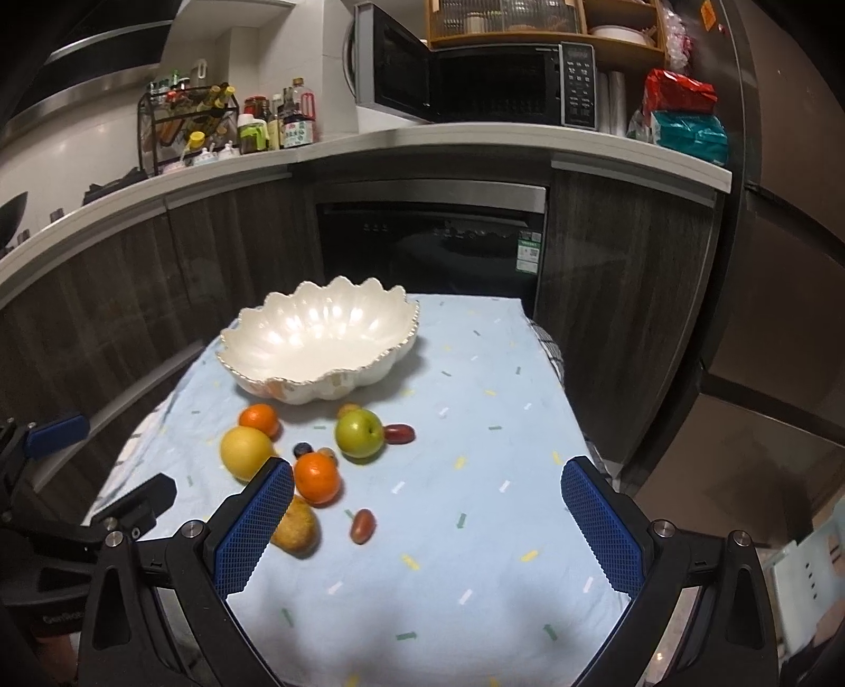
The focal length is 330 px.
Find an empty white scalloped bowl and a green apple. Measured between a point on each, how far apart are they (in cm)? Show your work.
Empty white scalloped bowl: pixel (317, 346), depth: about 47.4 cm
Green apple: pixel (359, 434), depth: about 28.9 cm
Offset in the image plane: about 13.8 cm
Depth offset = 47.4 - 28.9 = 18.5 cm
Total distance = sqrt(offset in the image plane^2 + depth offset^2) = sqrt(13.8^2 + 18.5^2) = 23.1 cm
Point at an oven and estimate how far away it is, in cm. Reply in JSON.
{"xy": [431, 243], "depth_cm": 67.2}
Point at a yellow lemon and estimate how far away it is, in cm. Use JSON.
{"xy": [246, 453], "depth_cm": 25.5}
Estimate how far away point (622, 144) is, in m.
0.359
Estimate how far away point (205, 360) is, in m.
0.439
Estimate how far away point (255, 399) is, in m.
0.379
